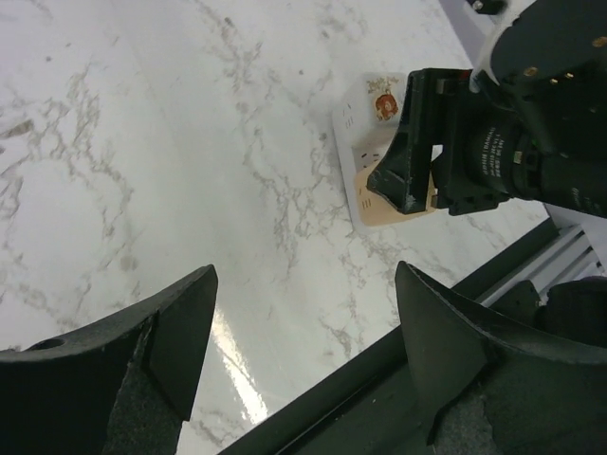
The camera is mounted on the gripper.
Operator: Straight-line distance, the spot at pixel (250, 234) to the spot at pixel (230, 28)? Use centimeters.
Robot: 23.6 cm or so.
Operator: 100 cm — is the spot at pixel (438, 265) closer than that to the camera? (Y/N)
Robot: Y
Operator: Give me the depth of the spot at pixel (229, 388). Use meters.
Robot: Around 0.309 m.
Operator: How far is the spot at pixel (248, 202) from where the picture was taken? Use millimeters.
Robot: Depth: 362 mm.
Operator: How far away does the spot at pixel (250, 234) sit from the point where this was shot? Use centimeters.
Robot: I'd say 35.4 cm.
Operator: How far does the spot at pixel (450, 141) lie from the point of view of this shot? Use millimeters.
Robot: Maybe 246 mm.
